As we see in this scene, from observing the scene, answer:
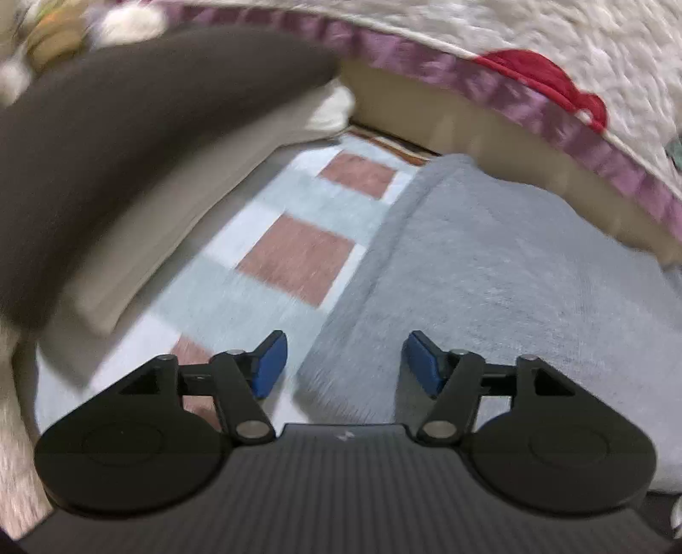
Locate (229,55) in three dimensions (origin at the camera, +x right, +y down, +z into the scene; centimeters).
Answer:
(-9.2, -16.6, 20.4)

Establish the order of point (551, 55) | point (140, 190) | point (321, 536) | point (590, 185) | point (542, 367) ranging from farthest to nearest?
point (590, 185) → point (551, 55) → point (140, 190) → point (542, 367) → point (321, 536)

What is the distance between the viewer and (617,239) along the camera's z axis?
32.0 cm

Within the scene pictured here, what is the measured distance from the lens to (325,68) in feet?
0.937

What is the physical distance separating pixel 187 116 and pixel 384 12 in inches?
9.99

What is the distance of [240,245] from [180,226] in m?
0.053

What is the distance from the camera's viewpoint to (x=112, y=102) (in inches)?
5.49

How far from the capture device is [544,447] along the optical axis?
50 millimetres

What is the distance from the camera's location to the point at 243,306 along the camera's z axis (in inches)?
8.73

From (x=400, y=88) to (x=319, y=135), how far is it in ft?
0.375

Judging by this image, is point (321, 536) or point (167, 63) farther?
point (167, 63)

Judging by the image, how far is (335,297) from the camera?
239 millimetres

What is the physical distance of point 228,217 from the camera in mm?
267

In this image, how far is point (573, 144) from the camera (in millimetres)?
279

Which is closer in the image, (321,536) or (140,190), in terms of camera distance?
(321,536)

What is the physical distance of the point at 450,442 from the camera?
57 millimetres

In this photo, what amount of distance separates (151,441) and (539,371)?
10.4cm

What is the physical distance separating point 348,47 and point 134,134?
0.278 meters

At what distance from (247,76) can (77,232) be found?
0.550ft

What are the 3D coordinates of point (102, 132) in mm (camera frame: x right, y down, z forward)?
(-141, -77, 134)

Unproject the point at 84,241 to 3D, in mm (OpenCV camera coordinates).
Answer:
(-148, -13, 138)

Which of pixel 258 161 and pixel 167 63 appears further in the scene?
pixel 258 161

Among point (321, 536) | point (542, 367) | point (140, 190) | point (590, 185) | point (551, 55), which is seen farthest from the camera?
point (590, 185)
